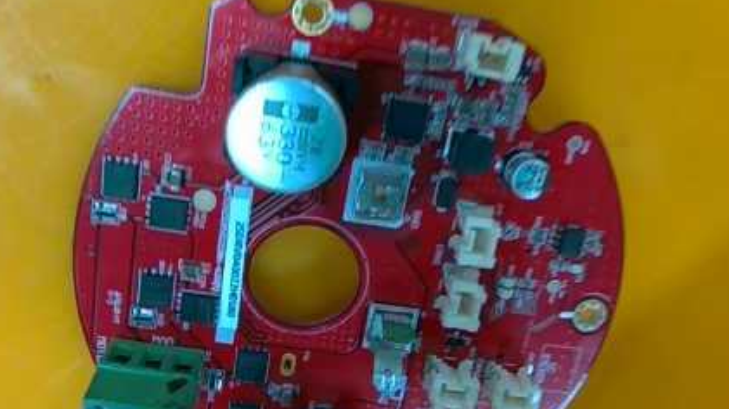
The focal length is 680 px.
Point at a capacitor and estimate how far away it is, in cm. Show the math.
Position in the image: (291, 127)
Endpoints: (237, 170), (334, 97)
Span in pixels = √((334 − 237)² + (170 − 97)²) = 121 px
Real span ≈ 1.6 cm
Depth = focal length × real span ÷ span in pixels = 680 × 1.6 ÷ 121 = 9.0 cm
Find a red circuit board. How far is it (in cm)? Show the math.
Position in the image: (534, 324)
Endpoints: (78, 215), (621, 271)
Span in pixels = √((621 − 78)² + (271 − 215)²) = 546 px
Real span ≈ 9.1 cm
Depth = focal length × real span ÷ span in pixels = 680 × 9.1 ÷ 546 = 11.3 cm
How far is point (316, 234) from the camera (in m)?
0.115
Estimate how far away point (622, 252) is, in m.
0.117
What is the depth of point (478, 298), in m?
0.109
